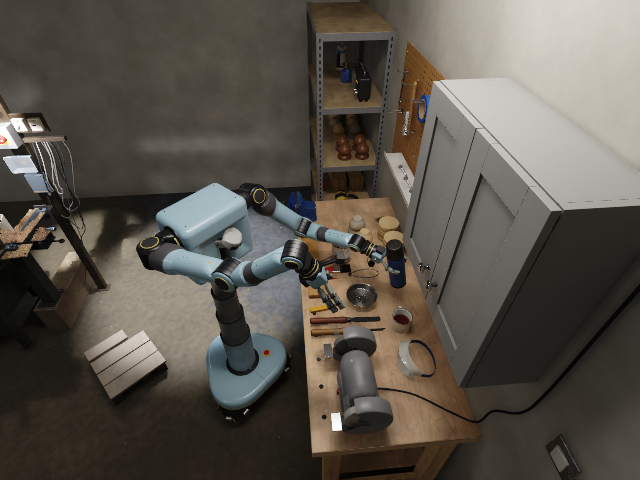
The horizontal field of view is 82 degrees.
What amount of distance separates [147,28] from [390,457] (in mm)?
3492

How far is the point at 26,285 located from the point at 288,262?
258.7 centimetres

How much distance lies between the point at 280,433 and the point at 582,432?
1.722 m

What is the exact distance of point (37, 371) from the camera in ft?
8.109

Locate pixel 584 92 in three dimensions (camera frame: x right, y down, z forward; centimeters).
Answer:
(56.1, -31.3, 77.9)

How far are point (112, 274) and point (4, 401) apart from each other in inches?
43.65

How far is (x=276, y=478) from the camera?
2003mm

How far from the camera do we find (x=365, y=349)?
4.784ft

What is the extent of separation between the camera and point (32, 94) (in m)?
3.223

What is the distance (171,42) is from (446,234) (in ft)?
10.022

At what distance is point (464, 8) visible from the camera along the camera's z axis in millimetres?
1270

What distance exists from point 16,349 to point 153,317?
0.919 m

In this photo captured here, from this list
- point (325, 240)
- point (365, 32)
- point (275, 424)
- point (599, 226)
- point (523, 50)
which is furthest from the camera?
point (275, 424)

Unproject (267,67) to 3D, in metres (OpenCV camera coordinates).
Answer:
(-0.464, -1.525, 3.245)

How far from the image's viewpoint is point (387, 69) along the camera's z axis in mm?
2186

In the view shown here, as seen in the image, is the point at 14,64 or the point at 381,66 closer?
the point at 381,66

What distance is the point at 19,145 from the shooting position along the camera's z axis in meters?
2.095

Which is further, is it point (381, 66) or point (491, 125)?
point (381, 66)

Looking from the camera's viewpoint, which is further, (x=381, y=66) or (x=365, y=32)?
(x=381, y=66)

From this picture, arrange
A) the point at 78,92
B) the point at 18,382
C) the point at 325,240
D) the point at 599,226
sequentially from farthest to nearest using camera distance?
the point at 78,92 → the point at 18,382 → the point at 325,240 → the point at 599,226

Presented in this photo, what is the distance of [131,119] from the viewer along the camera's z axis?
3.445 m

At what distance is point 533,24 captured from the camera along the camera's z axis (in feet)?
3.034

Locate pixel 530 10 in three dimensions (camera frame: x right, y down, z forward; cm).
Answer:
(53.5, -58.3, 93.3)
